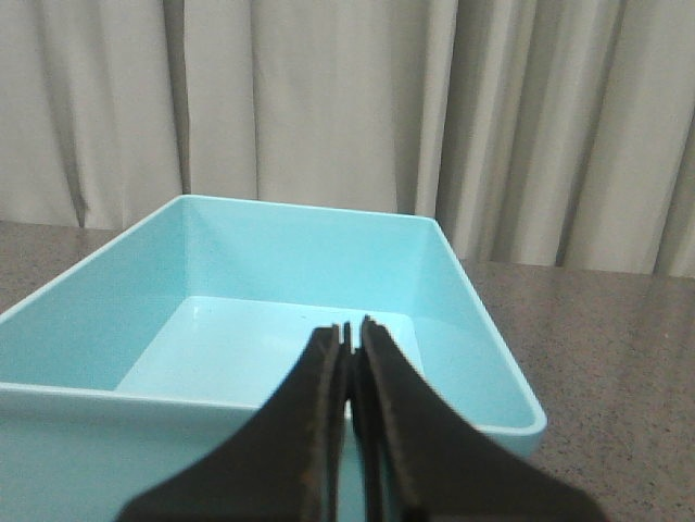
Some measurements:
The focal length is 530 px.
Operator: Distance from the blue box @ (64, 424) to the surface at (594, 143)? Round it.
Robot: 69 cm
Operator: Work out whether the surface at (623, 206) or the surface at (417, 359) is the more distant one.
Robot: the surface at (623, 206)
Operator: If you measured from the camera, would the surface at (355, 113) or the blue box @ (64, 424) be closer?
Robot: the blue box @ (64, 424)
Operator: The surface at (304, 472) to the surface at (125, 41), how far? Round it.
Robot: 66 cm
